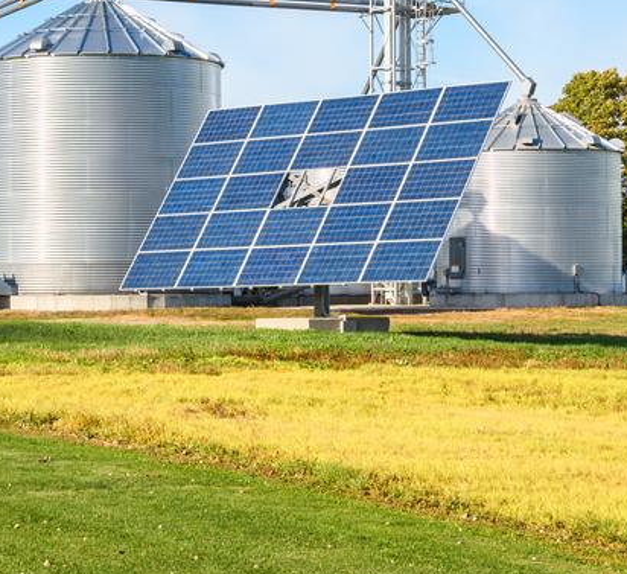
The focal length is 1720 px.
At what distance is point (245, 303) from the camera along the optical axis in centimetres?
7044

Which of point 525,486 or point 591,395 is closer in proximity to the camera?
point 525,486

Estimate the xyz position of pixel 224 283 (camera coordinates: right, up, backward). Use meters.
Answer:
(-2.39, 0.08, -46.00)

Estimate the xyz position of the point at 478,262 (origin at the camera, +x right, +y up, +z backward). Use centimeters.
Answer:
(766, 114, -8000)

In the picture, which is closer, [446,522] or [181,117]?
[446,522]

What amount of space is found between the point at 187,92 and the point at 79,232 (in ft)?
23.5

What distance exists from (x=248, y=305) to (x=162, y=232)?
19076mm

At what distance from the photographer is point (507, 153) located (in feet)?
262

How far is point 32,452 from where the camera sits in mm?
22575

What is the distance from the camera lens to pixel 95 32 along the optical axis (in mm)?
68898

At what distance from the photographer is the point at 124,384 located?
107ft

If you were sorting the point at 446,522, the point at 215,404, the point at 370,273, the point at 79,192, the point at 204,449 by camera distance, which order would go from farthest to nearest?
the point at 79,192, the point at 370,273, the point at 215,404, the point at 204,449, the point at 446,522

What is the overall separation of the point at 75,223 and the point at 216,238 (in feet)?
67.3

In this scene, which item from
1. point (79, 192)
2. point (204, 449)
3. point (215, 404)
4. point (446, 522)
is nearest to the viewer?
point (446, 522)

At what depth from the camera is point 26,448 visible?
23103mm

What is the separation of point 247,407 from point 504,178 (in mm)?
51561

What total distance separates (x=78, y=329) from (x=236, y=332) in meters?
4.32

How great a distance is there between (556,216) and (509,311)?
884 cm

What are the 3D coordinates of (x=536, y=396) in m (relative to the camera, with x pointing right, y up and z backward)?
(4.33, -2.12, -33.60)

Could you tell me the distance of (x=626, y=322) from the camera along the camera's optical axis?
60566mm

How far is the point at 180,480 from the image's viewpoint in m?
20.6

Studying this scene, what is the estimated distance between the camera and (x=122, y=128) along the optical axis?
221ft

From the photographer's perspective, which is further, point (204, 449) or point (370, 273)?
point (370, 273)
